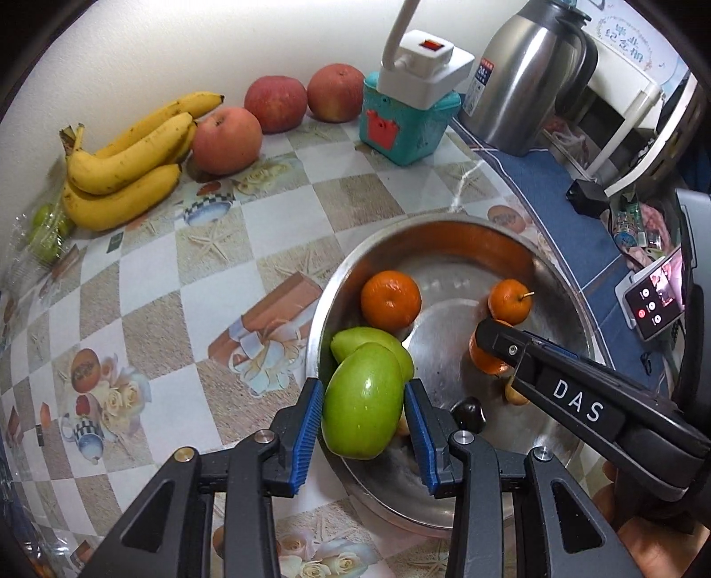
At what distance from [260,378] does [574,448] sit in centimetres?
24.7

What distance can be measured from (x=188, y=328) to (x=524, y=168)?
0.440m

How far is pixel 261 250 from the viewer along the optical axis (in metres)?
0.203

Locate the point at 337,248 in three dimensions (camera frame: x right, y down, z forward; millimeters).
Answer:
(-18, -51, 211)

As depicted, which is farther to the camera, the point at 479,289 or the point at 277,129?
the point at 277,129

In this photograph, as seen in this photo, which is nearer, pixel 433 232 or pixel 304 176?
pixel 433 232

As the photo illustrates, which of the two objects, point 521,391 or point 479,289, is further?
point 479,289

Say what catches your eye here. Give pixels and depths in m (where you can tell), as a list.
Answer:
- steel kettle (533, 75)
- green apple (362, 408): 0.110 m
- steel bowl (444, 231): 0.201 m
- orange (486, 360)
- white power strip (426, 71)
- teal box (407, 124): 0.204 m

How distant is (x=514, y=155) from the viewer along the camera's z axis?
0.307m

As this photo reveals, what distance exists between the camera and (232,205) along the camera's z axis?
21.4 centimetres

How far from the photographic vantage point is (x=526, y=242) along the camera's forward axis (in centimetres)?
19.9

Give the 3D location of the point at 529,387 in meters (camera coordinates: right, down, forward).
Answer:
(0.059, 0.026, 0.080)

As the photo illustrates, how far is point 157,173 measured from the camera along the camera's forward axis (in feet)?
0.613

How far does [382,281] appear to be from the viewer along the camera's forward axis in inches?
6.75

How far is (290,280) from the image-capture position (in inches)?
7.80

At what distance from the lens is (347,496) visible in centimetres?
15.3

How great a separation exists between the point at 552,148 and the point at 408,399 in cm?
55.3

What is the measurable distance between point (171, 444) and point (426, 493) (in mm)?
185
